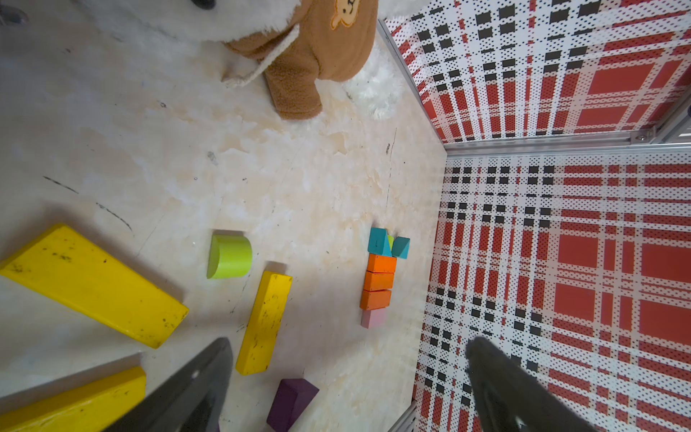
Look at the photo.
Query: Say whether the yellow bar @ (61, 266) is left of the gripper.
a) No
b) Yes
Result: b)
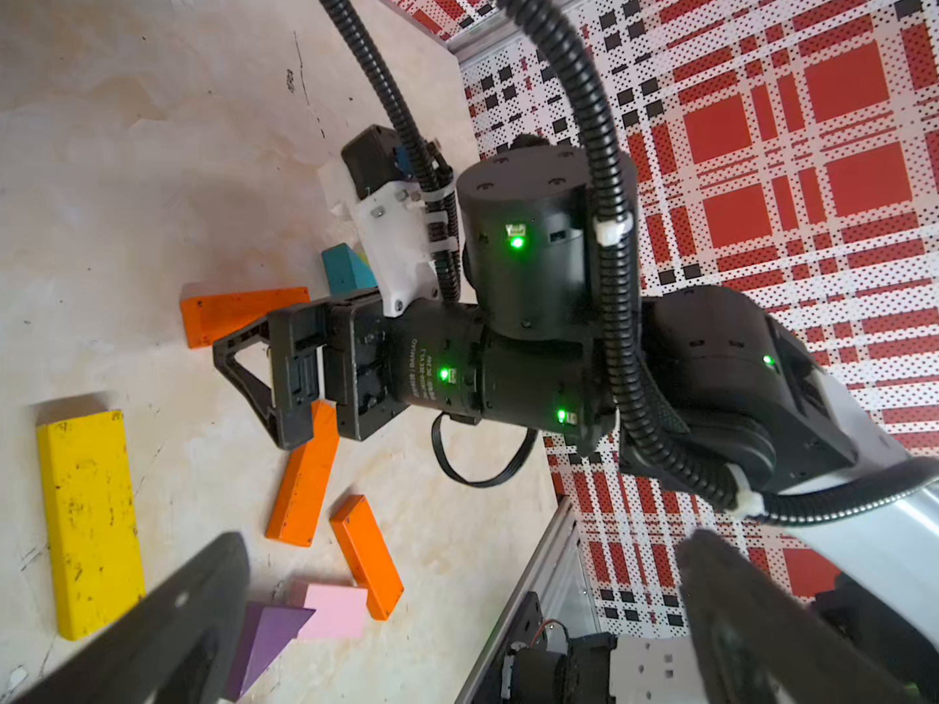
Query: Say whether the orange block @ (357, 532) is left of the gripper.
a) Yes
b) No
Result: a)
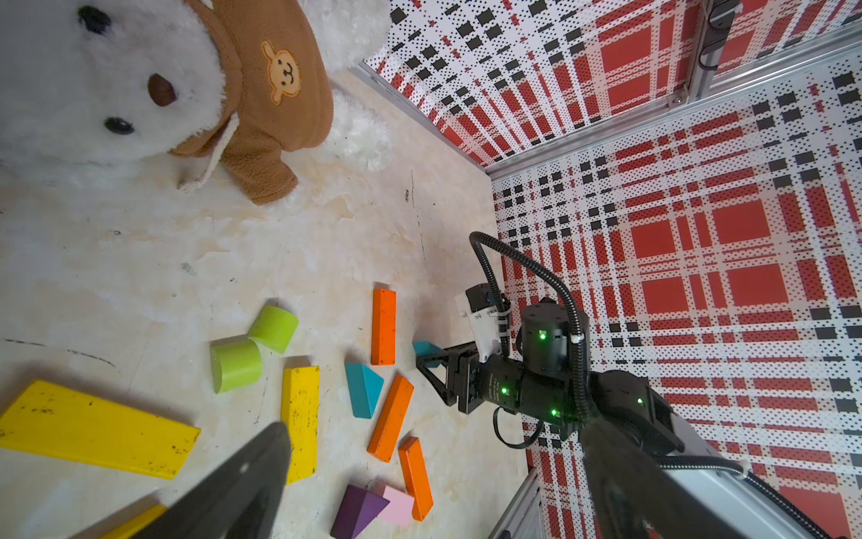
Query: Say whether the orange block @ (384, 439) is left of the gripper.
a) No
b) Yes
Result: b)
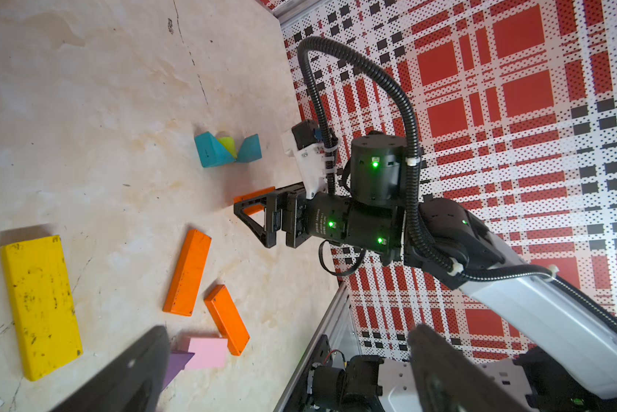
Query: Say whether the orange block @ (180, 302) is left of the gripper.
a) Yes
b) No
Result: a)
